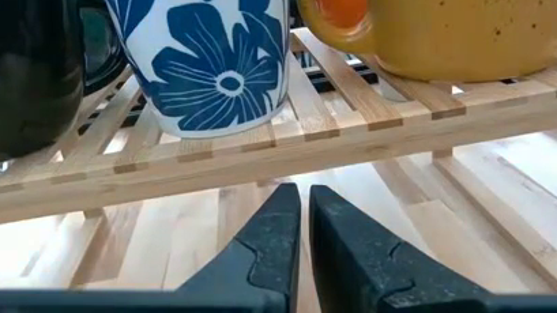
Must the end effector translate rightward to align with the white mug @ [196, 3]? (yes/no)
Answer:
no
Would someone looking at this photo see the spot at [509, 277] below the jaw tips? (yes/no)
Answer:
yes
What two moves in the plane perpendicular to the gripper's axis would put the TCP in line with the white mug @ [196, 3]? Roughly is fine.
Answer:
left 4cm, then up 4cm
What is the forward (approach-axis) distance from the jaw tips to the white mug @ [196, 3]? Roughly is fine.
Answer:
8cm
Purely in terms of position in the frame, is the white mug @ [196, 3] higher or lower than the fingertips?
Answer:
higher
